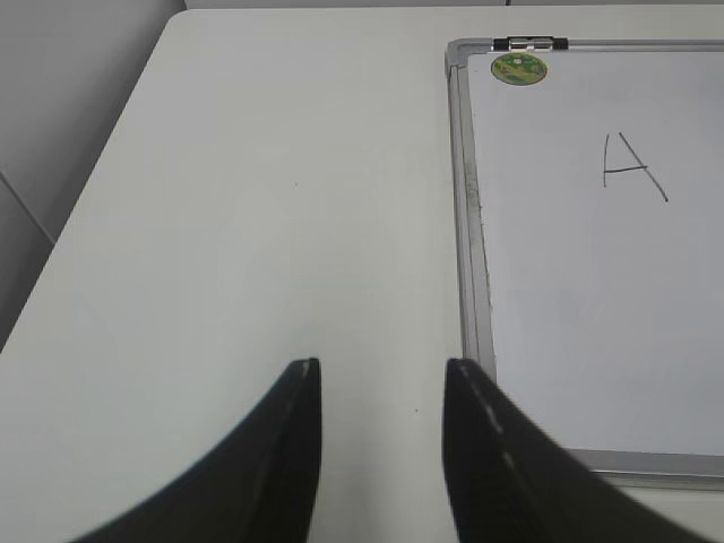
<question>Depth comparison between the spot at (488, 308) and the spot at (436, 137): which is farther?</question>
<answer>The more distant is the spot at (436, 137).</answer>
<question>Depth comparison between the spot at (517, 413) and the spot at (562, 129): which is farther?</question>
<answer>The more distant is the spot at (562, 129).</answer>
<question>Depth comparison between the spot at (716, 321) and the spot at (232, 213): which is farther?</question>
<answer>The more distant is the spot at (232, 213).</answer>
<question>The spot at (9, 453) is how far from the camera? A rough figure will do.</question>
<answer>35 cm from the camera.</answer>
